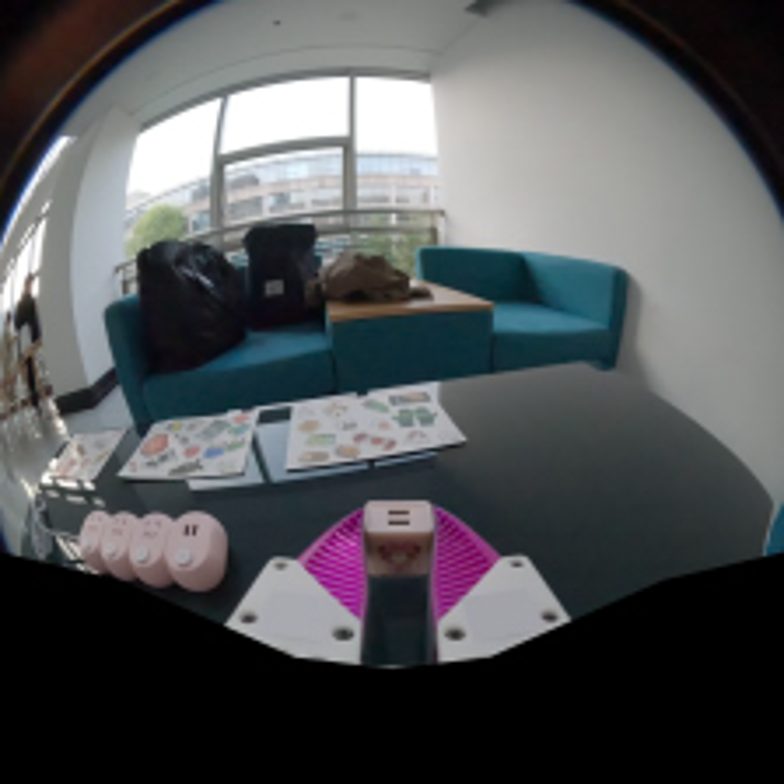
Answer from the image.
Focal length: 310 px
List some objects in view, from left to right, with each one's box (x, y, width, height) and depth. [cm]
teal sofa: [105, 294, 231, 130]; 73.8 cm
sticker sheet: [119, 410, 140, 70]; 34.9 cm
black backpack: [136, 242, 109, 129]; 67.0 cm
black backpack: [242, 224, 76, 105]; 101.2 cm
sticker sheet: [287, 385, 179, 84]; 39.7 cm
brown bag: [318, 252, 92, 49]; 78.9 cm
teal sofa: [416, 245, 210, 126]; 120.2 cm

